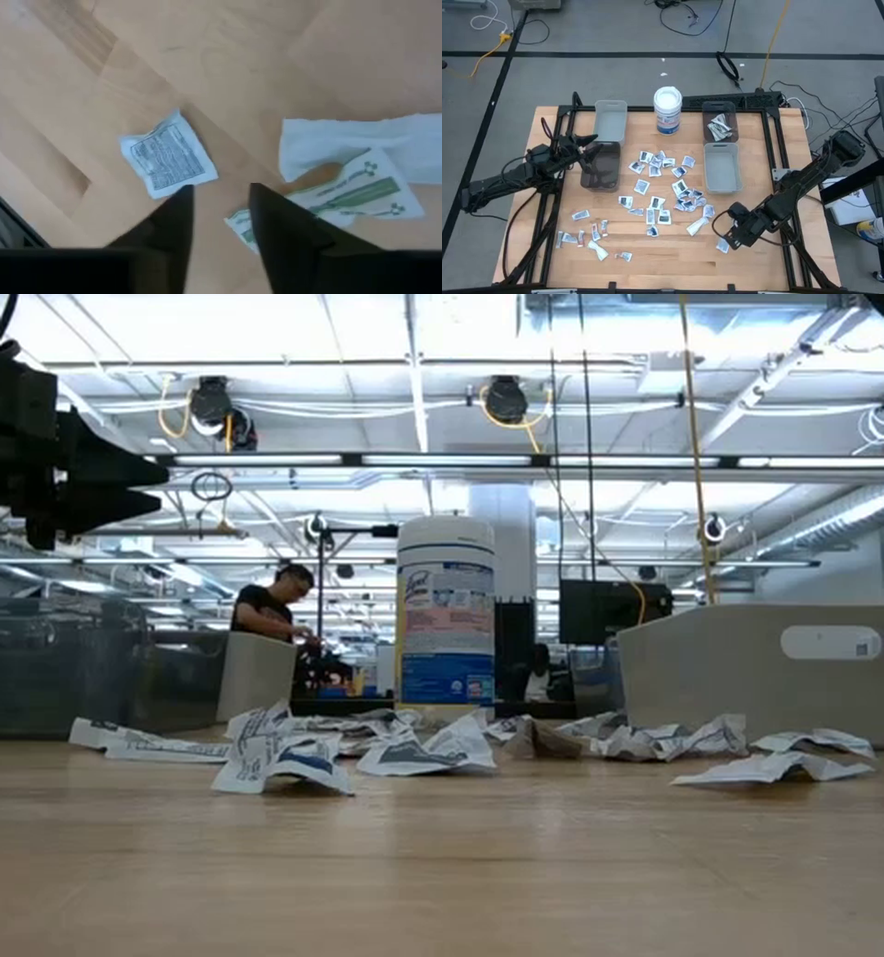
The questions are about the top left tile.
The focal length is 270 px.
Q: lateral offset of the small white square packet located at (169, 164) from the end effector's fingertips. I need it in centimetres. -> left: 2.5
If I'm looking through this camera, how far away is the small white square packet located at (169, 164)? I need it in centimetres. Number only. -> 15.6
